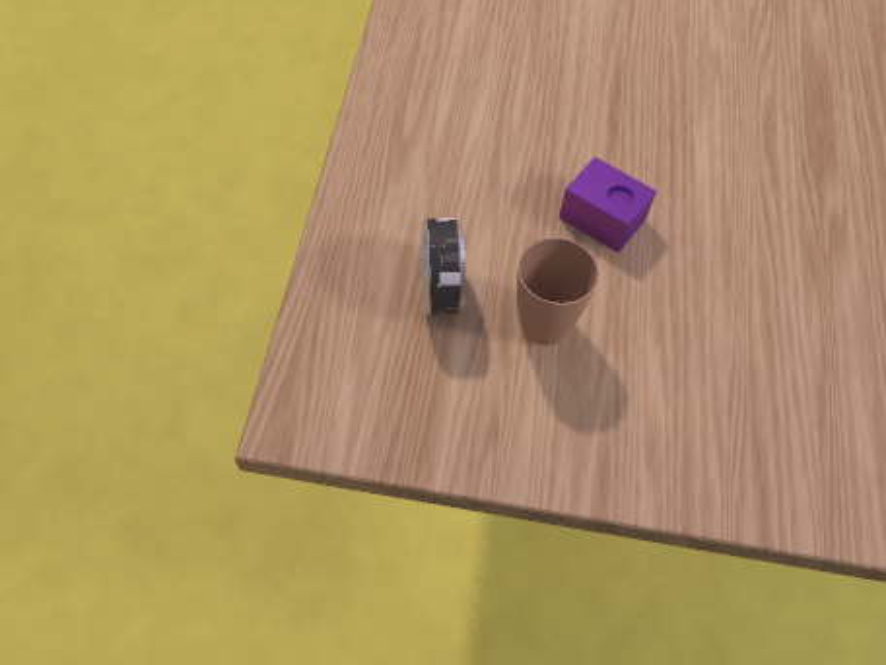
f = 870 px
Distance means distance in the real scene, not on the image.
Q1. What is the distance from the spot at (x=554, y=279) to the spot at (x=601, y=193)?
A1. 10.2 centimeters

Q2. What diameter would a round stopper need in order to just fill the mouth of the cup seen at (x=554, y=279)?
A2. 6.3 centimeters

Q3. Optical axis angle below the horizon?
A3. 60°

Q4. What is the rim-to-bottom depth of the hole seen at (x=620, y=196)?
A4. 0.5 centimeters

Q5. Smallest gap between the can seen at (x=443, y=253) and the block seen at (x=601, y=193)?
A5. 11.0 centimeters

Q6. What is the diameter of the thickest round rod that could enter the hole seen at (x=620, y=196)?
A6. 2.5 centimeters

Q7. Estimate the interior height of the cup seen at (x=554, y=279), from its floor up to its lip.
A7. 8.5 centimeters

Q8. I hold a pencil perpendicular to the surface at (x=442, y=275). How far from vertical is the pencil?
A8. 44°

